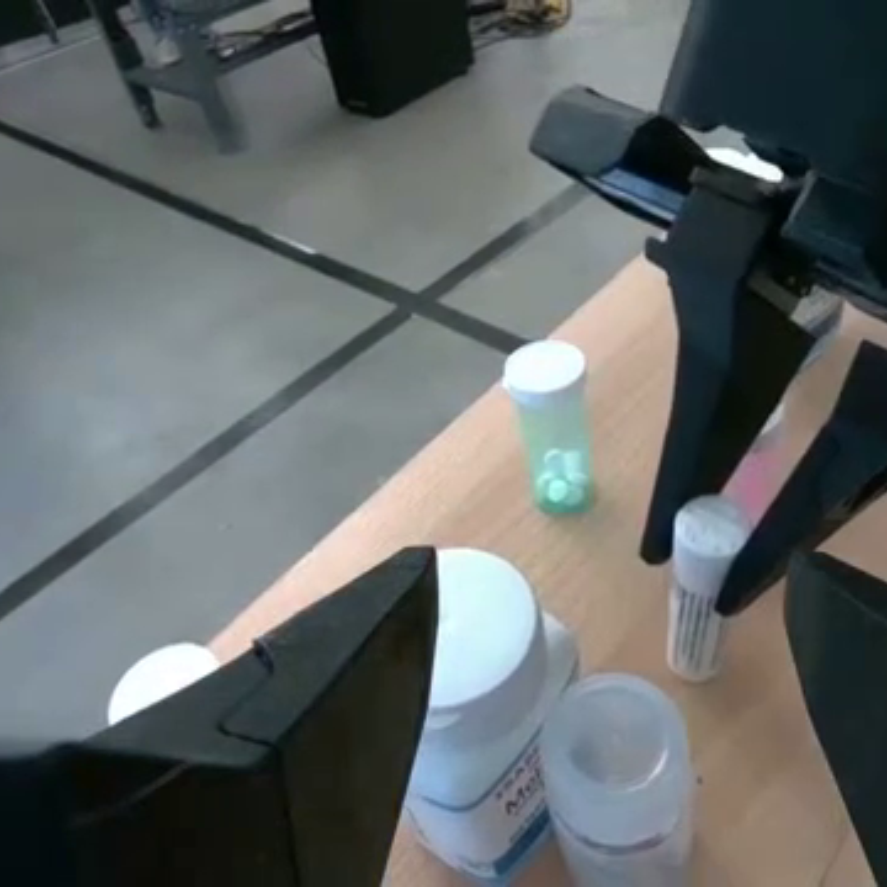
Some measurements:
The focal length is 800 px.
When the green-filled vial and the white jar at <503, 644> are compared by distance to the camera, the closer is the white jar.
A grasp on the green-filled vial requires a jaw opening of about 0.9 inches.
